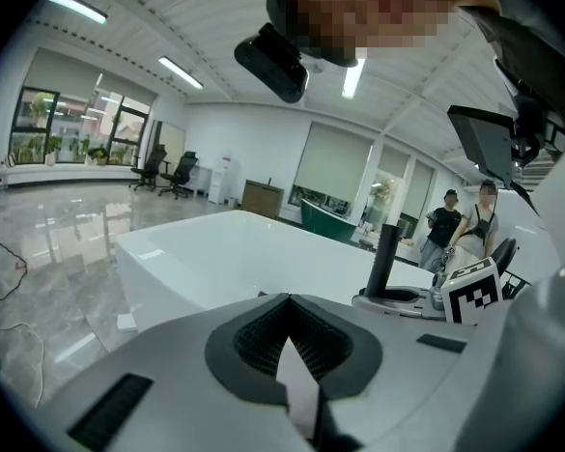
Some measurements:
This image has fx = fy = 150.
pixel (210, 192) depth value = 3.3 m
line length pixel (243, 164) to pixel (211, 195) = 1.1 m
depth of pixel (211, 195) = 3.3 m
